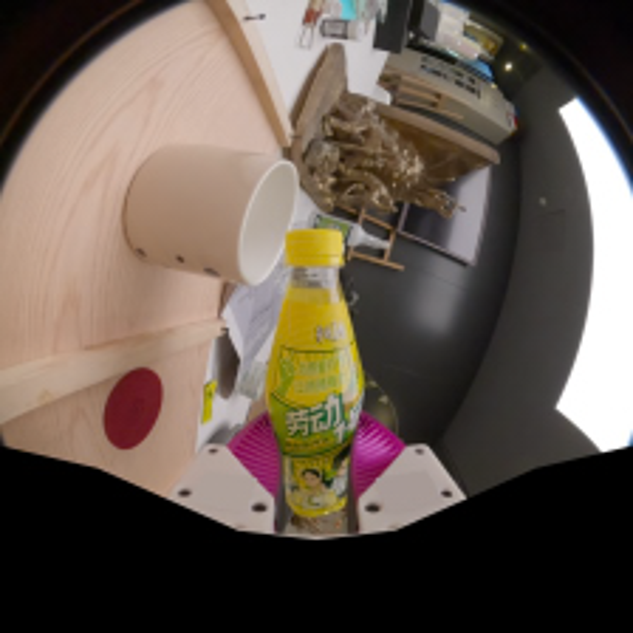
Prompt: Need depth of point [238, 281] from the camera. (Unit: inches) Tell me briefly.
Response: Approximately 5.3 inches.

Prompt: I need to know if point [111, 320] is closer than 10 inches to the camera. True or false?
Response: True.

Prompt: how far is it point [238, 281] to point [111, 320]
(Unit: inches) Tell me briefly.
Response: About 4.1 inches apart.

